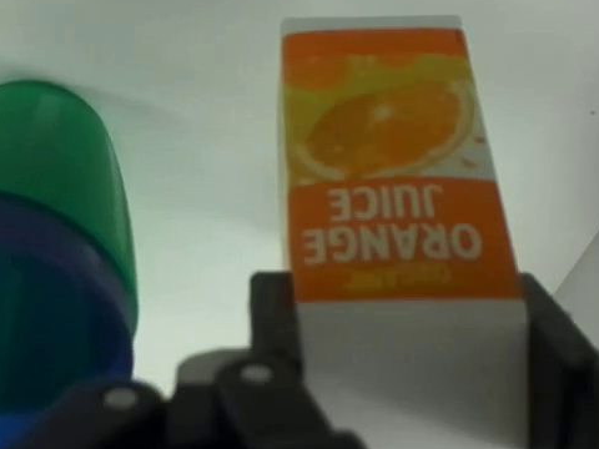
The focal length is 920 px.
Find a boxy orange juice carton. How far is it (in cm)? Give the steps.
Position in the image: (399, 255)
Opposite edges: (294, 286), (511, 254)
Apparent span = √((511 - 294)² + (286 - 254)²) = 219 px
Real span ≈ 3.9 cm
Distance = focal length × real span / apparent span = 920 × 3.9 / 219 = 16.4 cm
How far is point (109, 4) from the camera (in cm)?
26.6
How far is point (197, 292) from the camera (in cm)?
32.5
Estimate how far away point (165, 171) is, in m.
0.298
